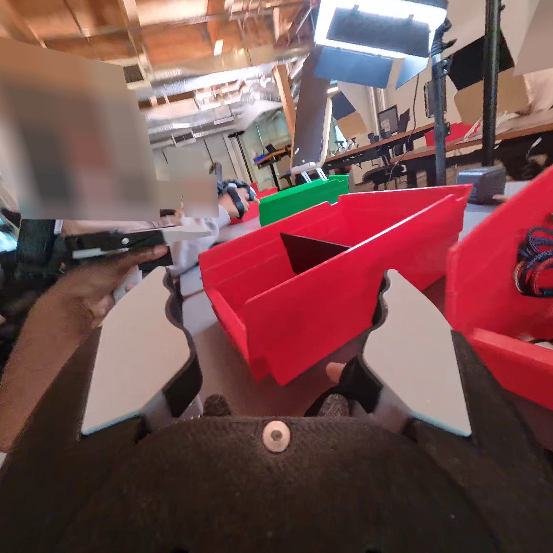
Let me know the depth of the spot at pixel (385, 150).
217.5 cm
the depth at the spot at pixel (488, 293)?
17.0 cm
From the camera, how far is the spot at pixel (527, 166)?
127.5 cm
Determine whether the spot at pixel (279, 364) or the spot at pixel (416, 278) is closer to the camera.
the spot at pixel (279, 364)
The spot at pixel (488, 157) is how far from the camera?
118.3 cm
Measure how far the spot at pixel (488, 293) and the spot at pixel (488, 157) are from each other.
150.6 cm
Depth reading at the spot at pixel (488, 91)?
108.3 cm
